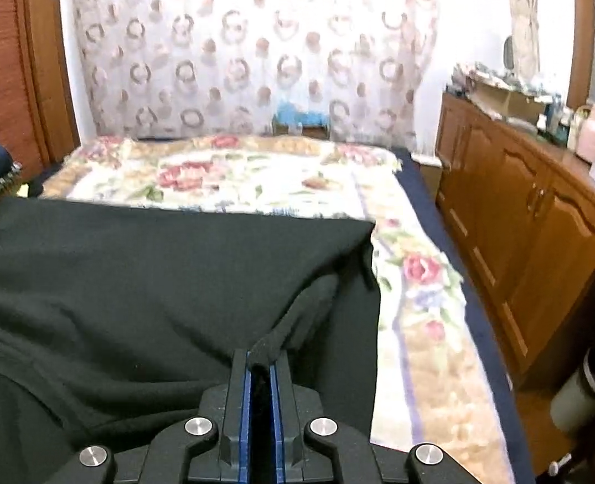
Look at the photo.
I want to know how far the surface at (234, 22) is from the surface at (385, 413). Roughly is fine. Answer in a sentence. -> A straight line from the surface at (234, 22) to the surface at (385, 413) would be 1897 mm long.
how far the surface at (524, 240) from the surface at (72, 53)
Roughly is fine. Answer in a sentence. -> The Euclidean distance from the surface at (524, 240) to the surface at (72, 53) measures 2565 mm.
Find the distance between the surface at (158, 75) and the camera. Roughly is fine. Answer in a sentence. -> Relative to the camera, the surface at (158, 75) sits at a depth of 1747 mm.
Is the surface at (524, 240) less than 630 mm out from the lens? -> No
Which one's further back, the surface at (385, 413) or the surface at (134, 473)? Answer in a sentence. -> Given the surface at (385, 413) and the surface at (134, 473), the farther one from the lens is the surface at (385, 413).
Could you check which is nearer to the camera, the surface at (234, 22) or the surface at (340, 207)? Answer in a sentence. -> Between the surface at (234, 22) and the surface at (340, 207), the one closer to the camera is the surface at (340, 207).
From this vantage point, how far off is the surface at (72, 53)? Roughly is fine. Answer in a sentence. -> The camera sees the surface at (72, 53) at a depth of 1603 mm.
